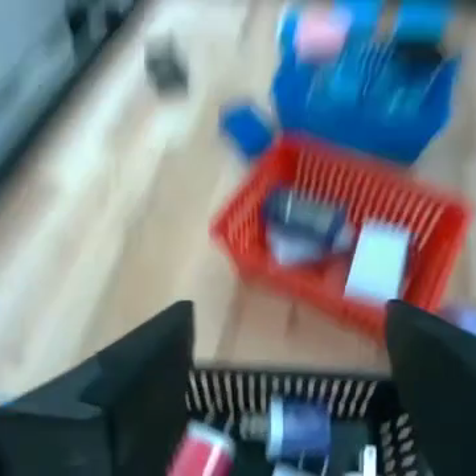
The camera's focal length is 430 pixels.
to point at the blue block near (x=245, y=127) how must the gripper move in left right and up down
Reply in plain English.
The move is 2.0 cm to the left and 1.8 cm up.
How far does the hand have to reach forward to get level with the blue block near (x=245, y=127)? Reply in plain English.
Estimated 32.8 cm.
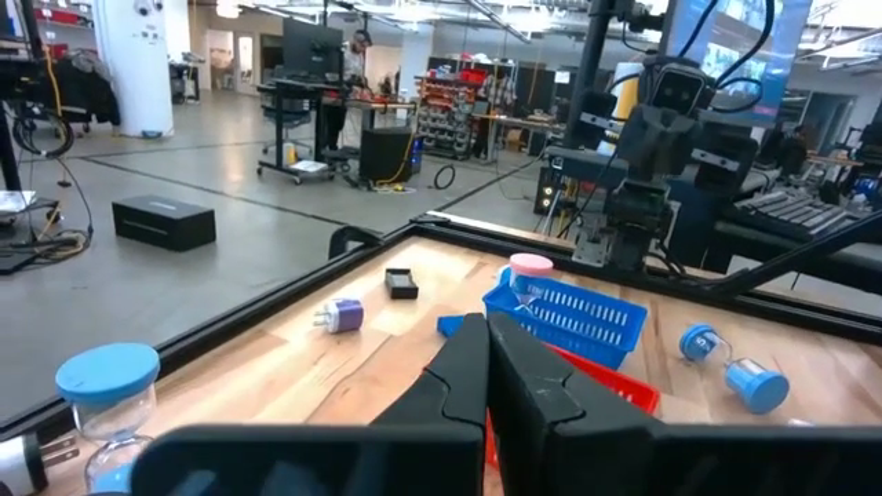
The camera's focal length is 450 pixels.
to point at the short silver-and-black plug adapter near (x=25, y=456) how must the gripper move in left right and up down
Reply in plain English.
The move is 25.4 cm to the left and 14.4 cm down.
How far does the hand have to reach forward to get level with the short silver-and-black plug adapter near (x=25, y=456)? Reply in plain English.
Estimated 10.4 cm.
